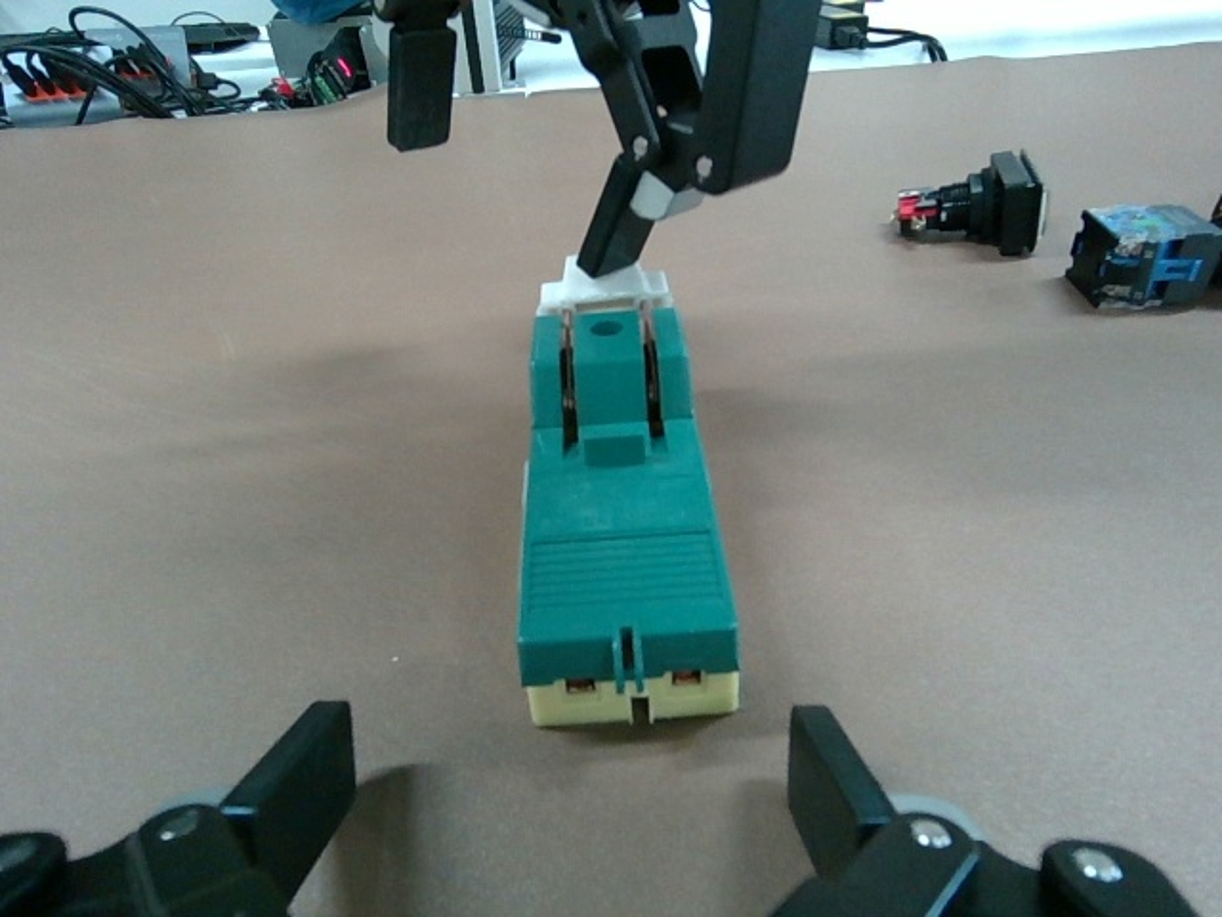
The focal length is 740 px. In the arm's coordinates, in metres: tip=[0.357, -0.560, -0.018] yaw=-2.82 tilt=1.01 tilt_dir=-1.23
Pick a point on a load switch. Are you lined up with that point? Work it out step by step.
Load switch: at (625, 518)
Spot straight below the gripper: (570, 746)
Offset right in the image ≈ 0.014 m
Offset up in the image ≈ 0.030 m
Image right, in the arm's axes = (cos(yaw), sin(yaw)) = (cos(-2.82), sin(-2.82)) = (-0.949, -0.316)
Image up, in the arm's axes = (-sin(yaw), cos(yaw)) = (0.316, -0.949)
Move = offset right × image right + offset up × image up = 0.014 × (-0.949, -0.316) + 0.030 × (0.316, -0.949) = (-0.004, -0.033) m
New position = tip + move = (0.357, -0.560) + (-0.004, -0.033) = (0.353, -0.593) m
Length of the move = √((-0.004)² + (-0.033)²) = 0.033 m
Lined up (within 0.02 m)? 0.033 ≥ 0.02, so no
